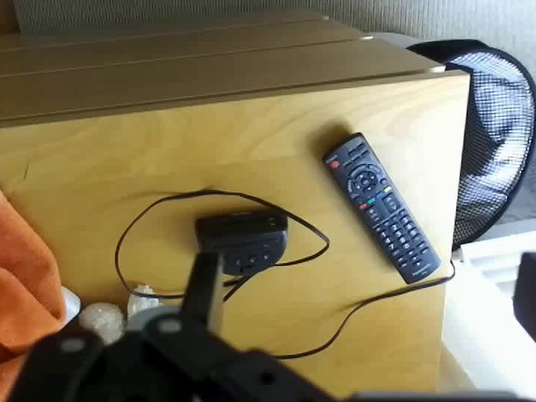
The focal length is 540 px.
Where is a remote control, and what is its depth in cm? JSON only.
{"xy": [357, 171], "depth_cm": 57.6}
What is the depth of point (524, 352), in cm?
77.7
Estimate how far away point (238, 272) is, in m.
0.595
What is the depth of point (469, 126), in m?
0.984
